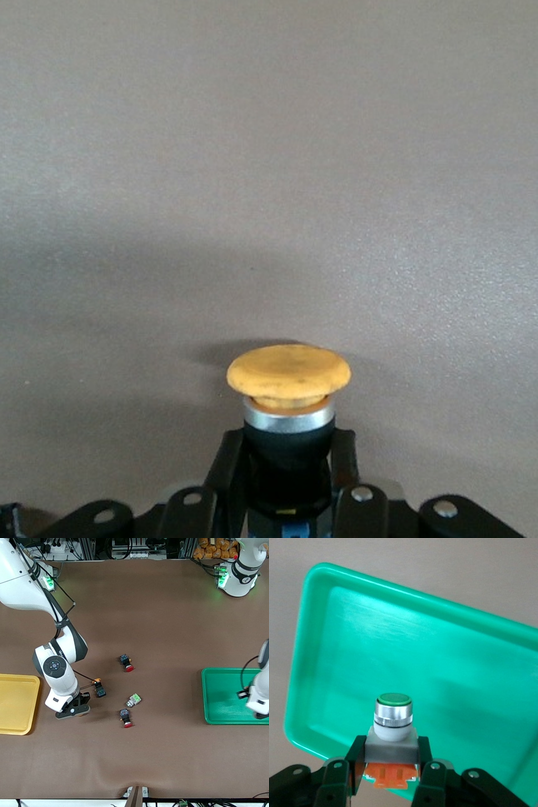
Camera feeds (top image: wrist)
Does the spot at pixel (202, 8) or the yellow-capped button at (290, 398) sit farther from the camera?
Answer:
The spot at pixel (202, 8), it's more distant.
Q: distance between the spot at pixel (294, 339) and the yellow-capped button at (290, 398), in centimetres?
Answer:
I'd say 4.3 cm.
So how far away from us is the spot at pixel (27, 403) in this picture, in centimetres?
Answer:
Depth: 18.3 cm.
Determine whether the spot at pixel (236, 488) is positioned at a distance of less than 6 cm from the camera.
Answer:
No.
